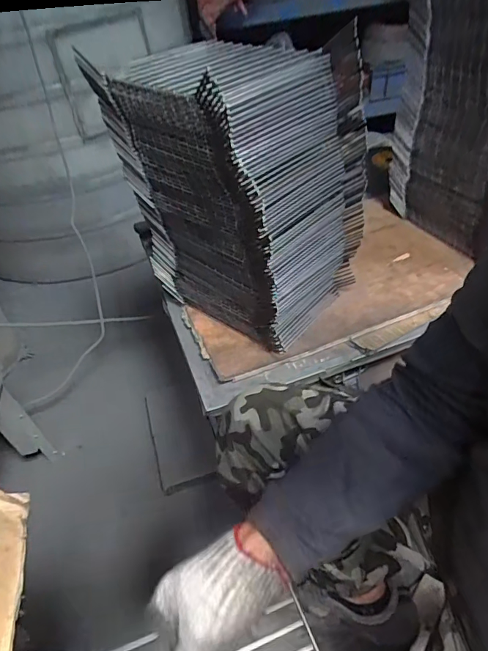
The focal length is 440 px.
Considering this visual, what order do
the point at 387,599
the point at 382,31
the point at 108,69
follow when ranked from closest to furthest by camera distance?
the point at 108,69 → the point at 387,599 → the point at 382,31

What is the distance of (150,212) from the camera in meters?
0.689

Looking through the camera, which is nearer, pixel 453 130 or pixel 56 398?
pixel 453 130

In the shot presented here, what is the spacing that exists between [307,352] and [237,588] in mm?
424

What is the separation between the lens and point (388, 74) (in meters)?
2.384

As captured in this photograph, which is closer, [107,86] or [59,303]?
[107,86]

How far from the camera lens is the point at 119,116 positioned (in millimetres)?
599

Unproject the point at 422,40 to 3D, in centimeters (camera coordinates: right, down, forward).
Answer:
(33.3, -53.2, 82.1)

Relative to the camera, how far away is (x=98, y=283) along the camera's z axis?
66.09 inches

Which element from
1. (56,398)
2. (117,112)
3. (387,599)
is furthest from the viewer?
(56,398)

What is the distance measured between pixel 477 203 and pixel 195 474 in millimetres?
844

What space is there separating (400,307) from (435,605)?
0.563 meters

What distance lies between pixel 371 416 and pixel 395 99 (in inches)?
97.61

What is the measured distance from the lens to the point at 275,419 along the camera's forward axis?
0.588 metres

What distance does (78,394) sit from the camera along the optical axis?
1.223 m

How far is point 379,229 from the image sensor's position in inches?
39.07

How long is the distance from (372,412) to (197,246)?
388 mm

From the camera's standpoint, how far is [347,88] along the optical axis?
58.4cm

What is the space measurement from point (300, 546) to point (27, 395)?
1200 millimetres

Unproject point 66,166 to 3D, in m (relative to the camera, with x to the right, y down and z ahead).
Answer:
(-0.560, -0.500, 1.385)

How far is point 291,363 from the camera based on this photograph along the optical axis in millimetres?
726

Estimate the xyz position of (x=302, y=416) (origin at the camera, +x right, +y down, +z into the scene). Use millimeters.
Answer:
(76, 118, 574)
